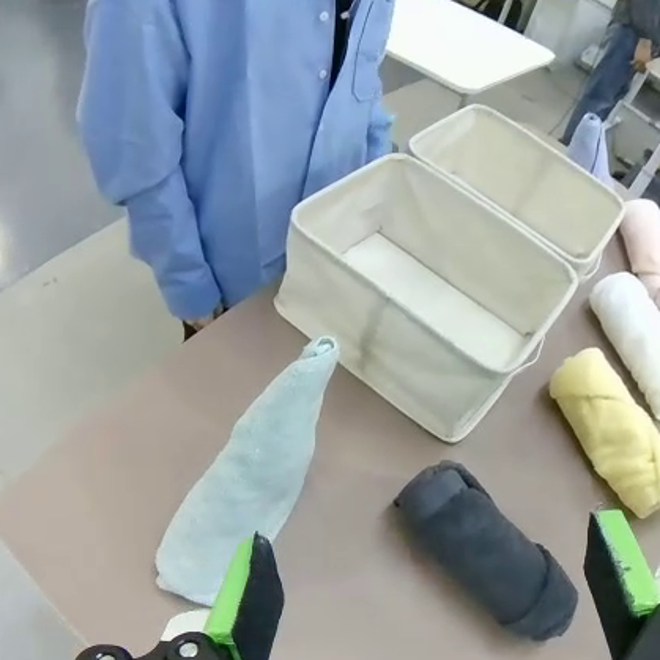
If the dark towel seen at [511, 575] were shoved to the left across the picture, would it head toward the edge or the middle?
the middle
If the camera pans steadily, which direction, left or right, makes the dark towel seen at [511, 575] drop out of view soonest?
left
